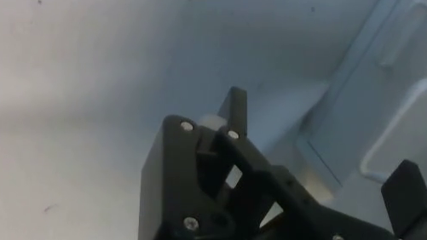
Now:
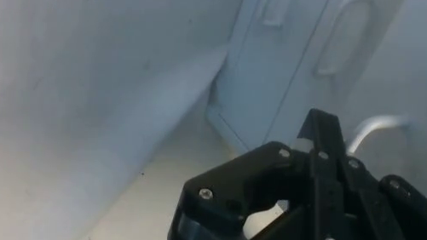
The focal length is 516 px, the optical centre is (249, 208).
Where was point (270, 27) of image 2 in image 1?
[380, 69]
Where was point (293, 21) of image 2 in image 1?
[407, 66]
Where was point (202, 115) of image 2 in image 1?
[290, 141]
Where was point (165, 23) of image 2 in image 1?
[287, 51]
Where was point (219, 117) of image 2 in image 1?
[307, 145]
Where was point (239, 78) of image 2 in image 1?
[336, 111]
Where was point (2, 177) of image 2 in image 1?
[112, 168]
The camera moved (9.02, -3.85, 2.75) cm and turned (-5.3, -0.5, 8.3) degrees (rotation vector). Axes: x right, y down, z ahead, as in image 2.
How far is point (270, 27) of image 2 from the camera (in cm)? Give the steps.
Same point in image 1: (380, 69)
Lens distortion: small
Without the rotation = (380, 69) rotated by (5.3, 0.5, -8.3) degrees = (363, -3)
Parallax in x = 363 - 270 = 93 px
Pixels from centre = 363 - 249 = 114 px
Depth = (focal length × move right - pixels from centre × move ahead) / parallax = (516 × 9.02 - 114 × 2.75) / 93 = (4654.32 - 313.5) / 93 = 4340.82 / 93 = 46.7 cm
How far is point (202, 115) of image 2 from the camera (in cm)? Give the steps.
Same point in image 1: (290, 141)
Lens distortion: small
Without the rotation = (290, 141) rotated by (5.3, 0.5, -8.3) degrees = (281, 86)
Parallax in x = 281 - 202 = 79 px
Pixels from centre = 281 - 249 = 32 px
Depth = (focal length × move right - pixels from centre × move ahead) / parallax = (516 × 9.02 - 32 × 2.75) / 79 = (4654.32 - 88) / 79 = 4566.32 / 79 = 57.8 cm
